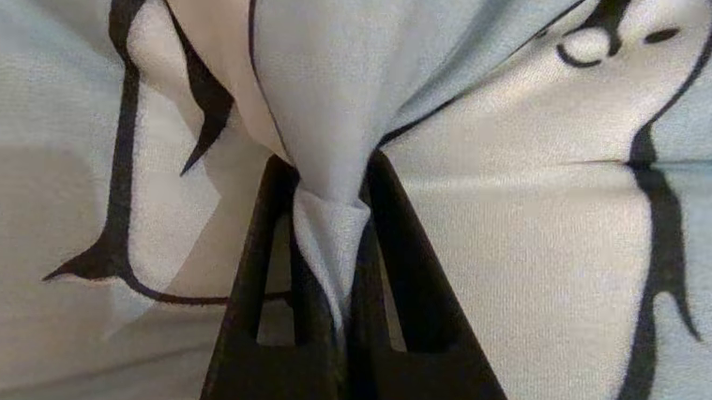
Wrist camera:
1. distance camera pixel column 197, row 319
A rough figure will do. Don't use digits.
thirteen centimetres
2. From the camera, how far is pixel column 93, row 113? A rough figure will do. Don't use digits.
thirteen centimetres
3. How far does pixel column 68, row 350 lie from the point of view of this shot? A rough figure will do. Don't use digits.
thirteen centimetres
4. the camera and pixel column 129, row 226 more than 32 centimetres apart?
no
